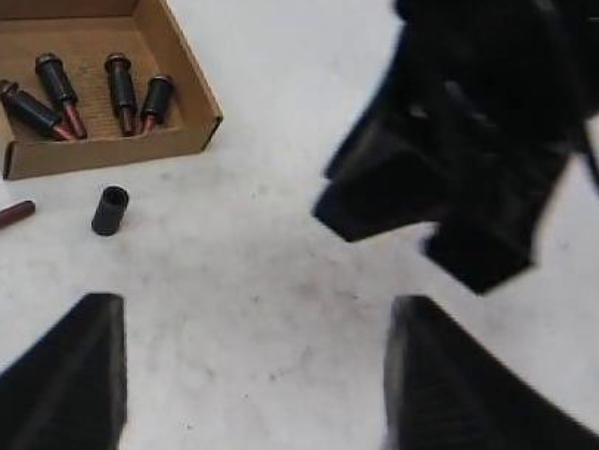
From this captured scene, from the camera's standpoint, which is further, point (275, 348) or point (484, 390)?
point (275, 348)

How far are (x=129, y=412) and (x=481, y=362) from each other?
0.355 m

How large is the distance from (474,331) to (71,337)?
0.491 metres

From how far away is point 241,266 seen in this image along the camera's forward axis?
0.505 metres

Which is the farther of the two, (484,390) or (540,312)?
(540,312)

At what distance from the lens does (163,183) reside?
1.690 feet

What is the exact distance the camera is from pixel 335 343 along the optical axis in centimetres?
50.2

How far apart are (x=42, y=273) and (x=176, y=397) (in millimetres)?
110

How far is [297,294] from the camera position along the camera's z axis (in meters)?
0.511

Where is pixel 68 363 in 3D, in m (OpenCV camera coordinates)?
(-0.029, 0.017, 0.091)

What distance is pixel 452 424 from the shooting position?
93 mm

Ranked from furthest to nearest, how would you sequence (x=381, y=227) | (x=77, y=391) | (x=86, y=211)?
1. (x=86, y=211)
2. (x=381, y=227)
3. (x=77, y=391)

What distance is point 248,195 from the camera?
541mm

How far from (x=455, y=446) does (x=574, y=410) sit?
0.504m

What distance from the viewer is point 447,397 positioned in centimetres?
9.3

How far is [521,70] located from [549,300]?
0.432 m

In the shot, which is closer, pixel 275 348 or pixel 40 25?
pixel 275 348

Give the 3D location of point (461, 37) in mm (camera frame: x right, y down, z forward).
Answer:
(48, -56, 215)

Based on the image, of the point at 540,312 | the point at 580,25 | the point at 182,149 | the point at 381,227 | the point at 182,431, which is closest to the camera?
the point at 580,25

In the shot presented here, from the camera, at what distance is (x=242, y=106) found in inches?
23.24

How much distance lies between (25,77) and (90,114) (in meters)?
0.054

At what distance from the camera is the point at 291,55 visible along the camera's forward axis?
652 millimetres

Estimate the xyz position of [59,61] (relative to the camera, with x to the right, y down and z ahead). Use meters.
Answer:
(-0.176, -0.120, 0.516)
